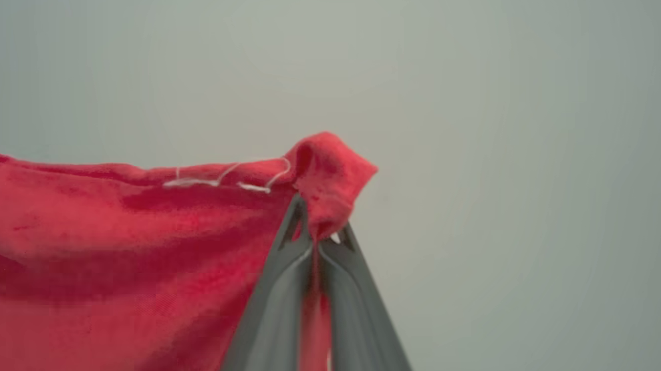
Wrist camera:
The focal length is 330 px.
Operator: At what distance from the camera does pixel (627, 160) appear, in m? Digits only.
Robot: 0.399
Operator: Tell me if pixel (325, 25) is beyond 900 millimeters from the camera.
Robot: No.
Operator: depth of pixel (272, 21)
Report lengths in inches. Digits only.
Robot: 16.0
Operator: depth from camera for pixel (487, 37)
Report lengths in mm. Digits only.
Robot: 387
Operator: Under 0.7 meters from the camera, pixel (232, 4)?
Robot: Yes.
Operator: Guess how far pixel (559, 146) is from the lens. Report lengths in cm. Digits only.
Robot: 40.4
